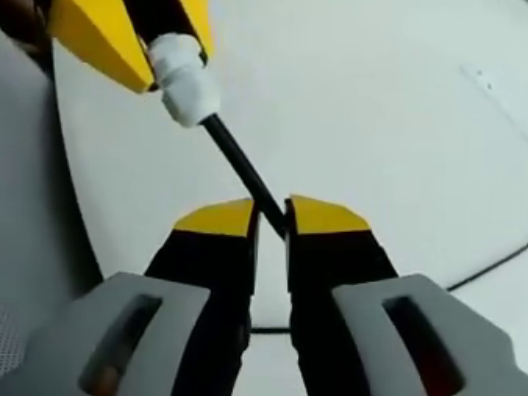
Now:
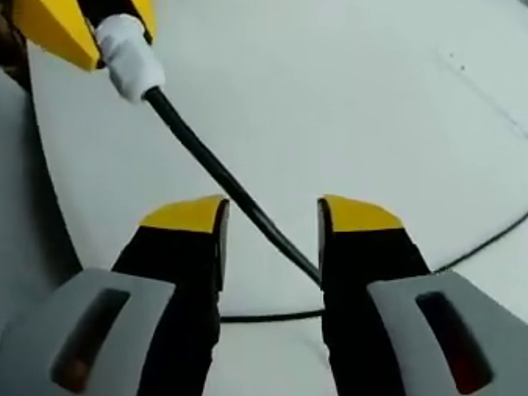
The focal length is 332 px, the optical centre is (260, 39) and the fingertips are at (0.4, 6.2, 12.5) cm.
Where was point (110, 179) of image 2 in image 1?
[133, 178]
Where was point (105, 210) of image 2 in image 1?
[127, 210]
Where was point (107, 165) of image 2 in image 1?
[131, 164]
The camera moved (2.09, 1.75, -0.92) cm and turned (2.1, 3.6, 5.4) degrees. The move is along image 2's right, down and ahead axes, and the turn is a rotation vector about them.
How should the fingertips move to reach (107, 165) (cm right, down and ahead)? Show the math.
In image 1: (131, 164)
Lens distortion: too large to triangulate
Estimated depth ≈ 29.1 cm
Right of the camera ≈ -15.4 cm
Down from the camera ≈ 12.6 cm
Offset = (right, down, depth) - fingertips = (-15.4, 12.6, 29.1) - (0.4, 6.2, 12.5) = (-15.8, 6.4, 16.6) cm
Between the fingers? no
